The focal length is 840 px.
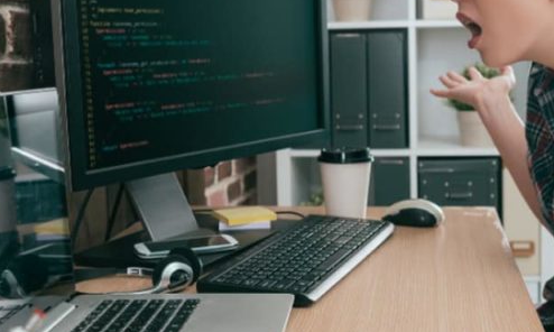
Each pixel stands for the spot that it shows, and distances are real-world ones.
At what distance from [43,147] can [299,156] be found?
174 cm

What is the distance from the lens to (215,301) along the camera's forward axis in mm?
958

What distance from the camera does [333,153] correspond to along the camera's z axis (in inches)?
58.6

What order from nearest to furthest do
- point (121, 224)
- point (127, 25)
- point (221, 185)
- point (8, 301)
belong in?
point (8, 301) < point (127, 25) < point (121, 224) < point (221, 185)

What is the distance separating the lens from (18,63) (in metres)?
1.23

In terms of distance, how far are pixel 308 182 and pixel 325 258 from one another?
1.62m

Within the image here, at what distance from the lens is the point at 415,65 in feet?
8.41

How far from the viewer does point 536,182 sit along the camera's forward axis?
1288 millimetres

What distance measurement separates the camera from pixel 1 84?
1193 millimetres

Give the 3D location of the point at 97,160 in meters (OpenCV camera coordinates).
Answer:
(-0.23, -0.01, 1.10)

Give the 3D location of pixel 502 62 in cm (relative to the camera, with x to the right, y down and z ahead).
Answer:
(33, -15, 121)

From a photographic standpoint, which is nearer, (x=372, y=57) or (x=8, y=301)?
(x=8, y=301)

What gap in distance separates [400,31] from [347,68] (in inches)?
7.7

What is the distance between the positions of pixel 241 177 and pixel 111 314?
159 centimetres

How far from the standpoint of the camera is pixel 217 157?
4.34 feet

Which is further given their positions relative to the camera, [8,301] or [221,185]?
[221,185]

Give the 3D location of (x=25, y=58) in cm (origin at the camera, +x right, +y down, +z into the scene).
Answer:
(-37, -16, 125)

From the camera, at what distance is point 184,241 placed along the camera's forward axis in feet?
4.25

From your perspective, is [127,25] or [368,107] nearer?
[127,25]

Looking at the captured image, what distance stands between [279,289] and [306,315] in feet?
0.19

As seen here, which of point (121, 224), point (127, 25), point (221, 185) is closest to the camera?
point (127, 25)

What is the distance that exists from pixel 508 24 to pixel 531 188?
0.37m

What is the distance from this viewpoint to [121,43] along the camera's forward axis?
1118mm
